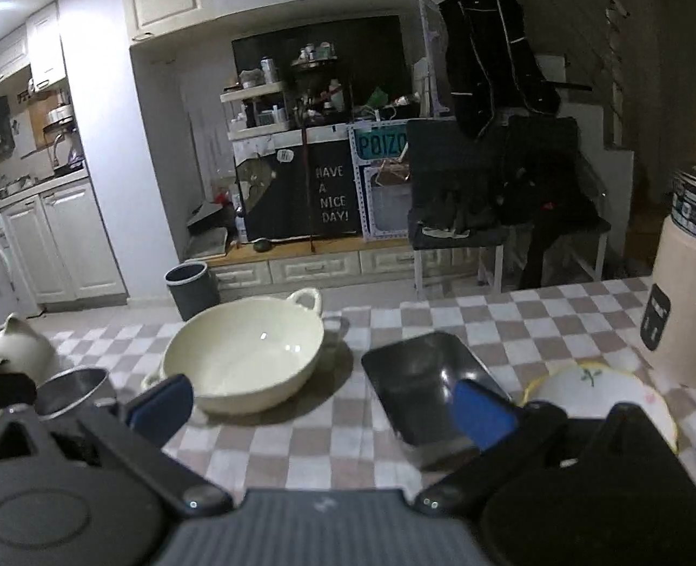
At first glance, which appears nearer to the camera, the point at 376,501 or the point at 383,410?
the point at 376,501

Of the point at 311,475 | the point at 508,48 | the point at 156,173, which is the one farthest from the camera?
the point at 156,173

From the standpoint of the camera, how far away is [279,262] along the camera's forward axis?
6.698 ft

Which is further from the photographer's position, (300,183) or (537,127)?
(300,183)

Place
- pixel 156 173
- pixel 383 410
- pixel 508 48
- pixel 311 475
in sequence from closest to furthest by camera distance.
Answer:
pixel 311 475, pixel 383 410, pixel 508 48, pixel 156 173

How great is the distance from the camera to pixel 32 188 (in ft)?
5.999

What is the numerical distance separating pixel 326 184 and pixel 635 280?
160.6cm

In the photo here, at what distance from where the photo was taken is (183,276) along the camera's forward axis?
1.996 metres

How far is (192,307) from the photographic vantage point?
1.924 metres

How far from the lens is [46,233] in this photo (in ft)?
6.468

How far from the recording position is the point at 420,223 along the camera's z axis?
1610 millimetres

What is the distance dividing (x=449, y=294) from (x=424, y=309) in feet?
4.767

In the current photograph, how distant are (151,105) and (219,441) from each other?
1963mm

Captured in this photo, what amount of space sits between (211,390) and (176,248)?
1808 mm

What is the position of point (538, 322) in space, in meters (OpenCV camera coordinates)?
(0.231, 0.047, 0.445)

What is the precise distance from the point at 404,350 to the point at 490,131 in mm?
1552

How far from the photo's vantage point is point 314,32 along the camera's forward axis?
5.961 ft

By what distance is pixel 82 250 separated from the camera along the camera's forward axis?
2.037 metres

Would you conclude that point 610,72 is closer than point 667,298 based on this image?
No

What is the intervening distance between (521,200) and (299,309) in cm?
143.9

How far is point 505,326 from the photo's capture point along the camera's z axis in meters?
0.448

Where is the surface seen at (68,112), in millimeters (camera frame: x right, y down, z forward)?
(-1553, -974, 1703)

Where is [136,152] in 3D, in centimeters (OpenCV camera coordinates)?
(-106.1, -66.7, 174.9)
